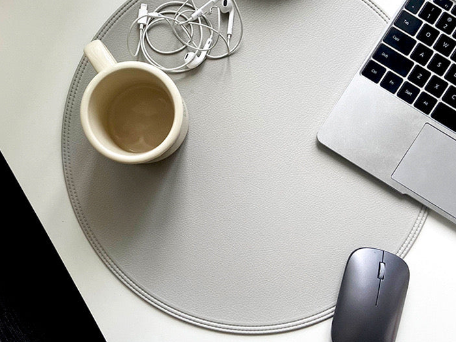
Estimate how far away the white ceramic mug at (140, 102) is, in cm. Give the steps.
Edge pixels: (102, 41), (102, 155)
Real size ~ 13.3 cm
Size in pixels = 155 - 41 = 114 px
Focal length ~ 500 px
Depth = focal length * real size / size in pixels = 500 * 13.3 / 114 = 58.3 cm
